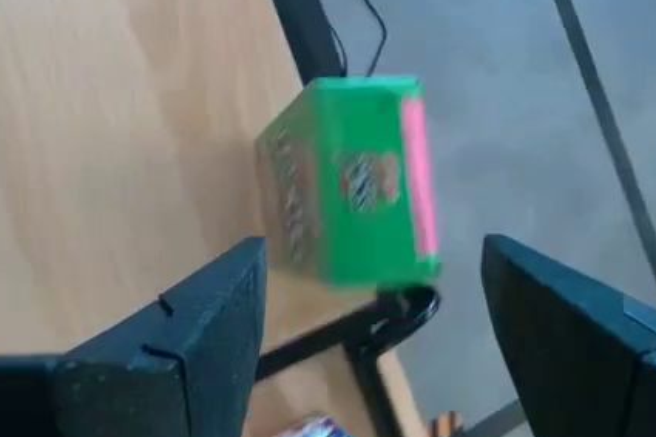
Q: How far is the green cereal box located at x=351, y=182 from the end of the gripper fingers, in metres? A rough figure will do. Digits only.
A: 0.06
